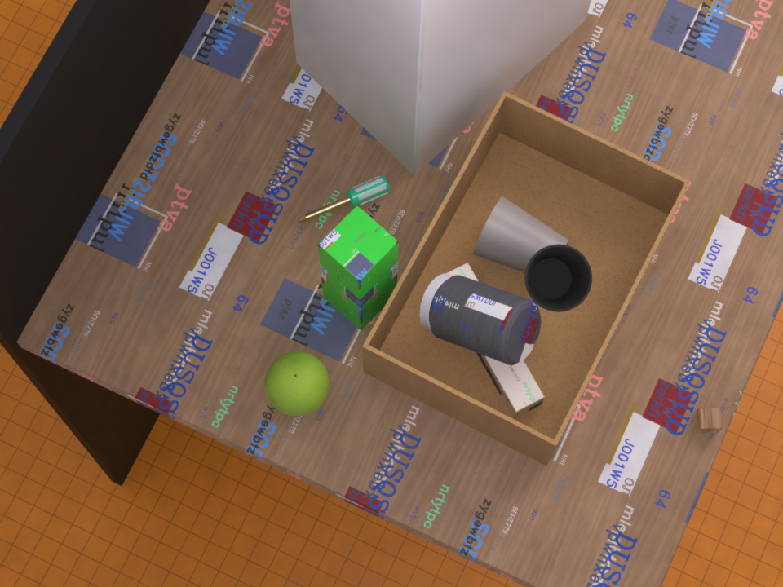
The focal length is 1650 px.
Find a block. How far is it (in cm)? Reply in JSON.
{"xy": [708, 420], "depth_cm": 205.7}
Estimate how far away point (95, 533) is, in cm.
297.0
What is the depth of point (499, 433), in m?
2.033
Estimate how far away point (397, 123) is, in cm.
207.5
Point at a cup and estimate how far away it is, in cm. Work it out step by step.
Location: (558, 278)
Edges: (558, 244), (558, 311)
Size in the image = 311 - 244 = 67 px
Real size ≈ 8.1 cm
Distance from the camera = focal length · real size / size in the image = 1650 · 8.1 / 67 = 199.5 cm
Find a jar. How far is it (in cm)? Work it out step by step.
Location: (480, 318)
Edges: (423, 298), (536, 338)
Size in the image = √((536 - 423)² + (338 - 298)²) = 120 px
Real size ≈ 14.7 cm
Distance from the camera = focal length · real size / size in the image = 1650 · 14.7 / 120 = 202.1 cm
